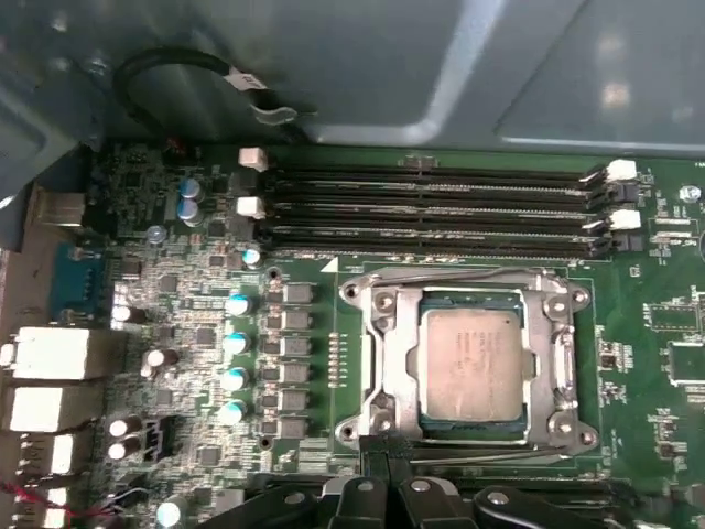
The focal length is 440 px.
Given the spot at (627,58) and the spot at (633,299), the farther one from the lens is the spot at (633,299).
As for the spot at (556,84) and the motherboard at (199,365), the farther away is the motherboard at (199,365).
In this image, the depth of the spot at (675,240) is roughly 18.6 centimeters.
